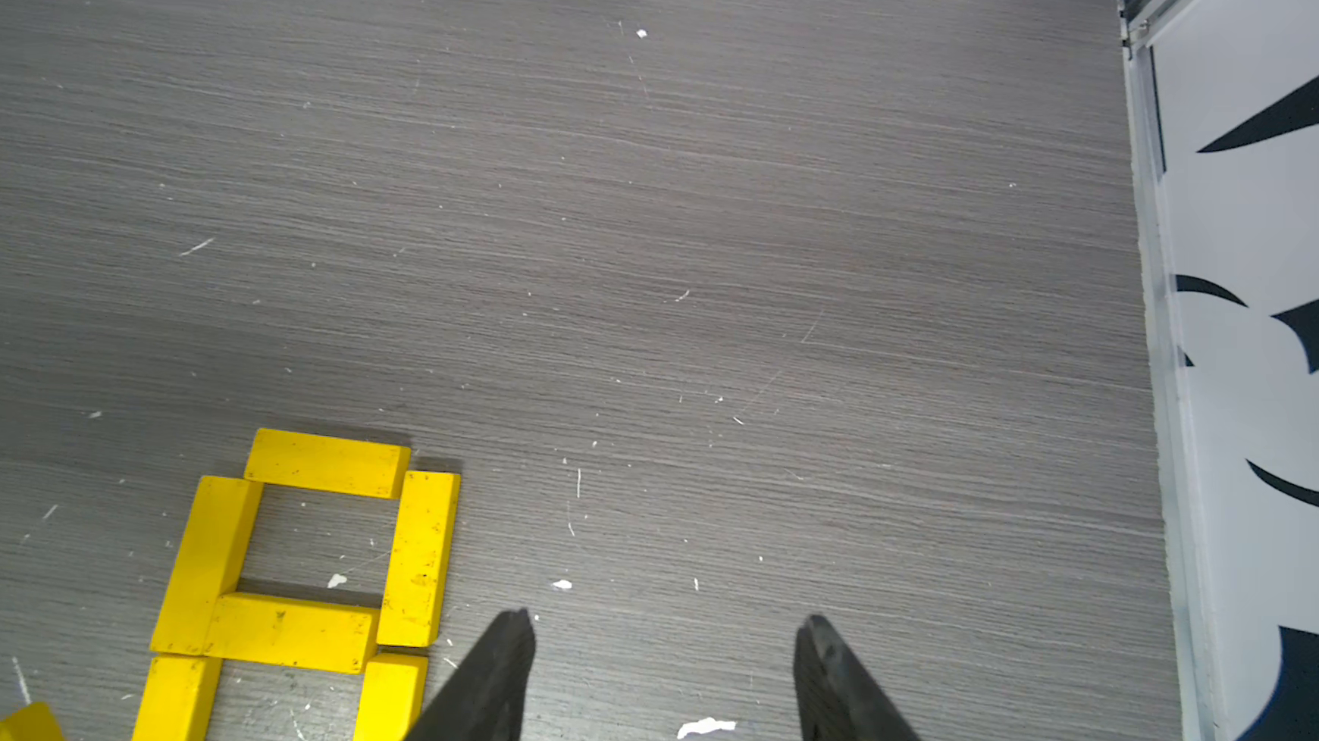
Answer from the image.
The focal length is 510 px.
Can you estimate how wide the yellow bar seen at (433, 489) actually is (millimetres)?
Answer: The yellow bar seen at (433, 489): about 34 millimeters.
What is the depth value of the yellow bar seen at (433, 489) (millimetres)?
Answer: It's 311 millimeters away.
